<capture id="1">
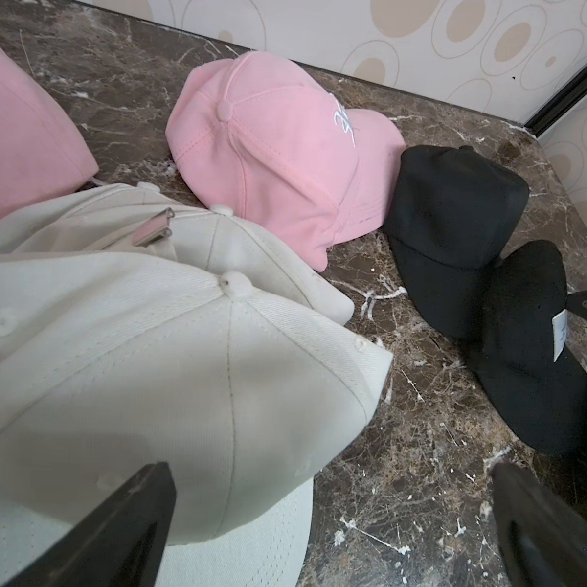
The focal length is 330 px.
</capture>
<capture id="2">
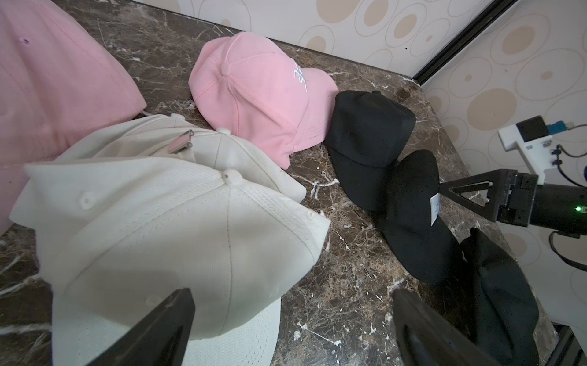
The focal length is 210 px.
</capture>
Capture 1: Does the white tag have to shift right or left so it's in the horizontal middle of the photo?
left

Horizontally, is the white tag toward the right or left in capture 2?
right

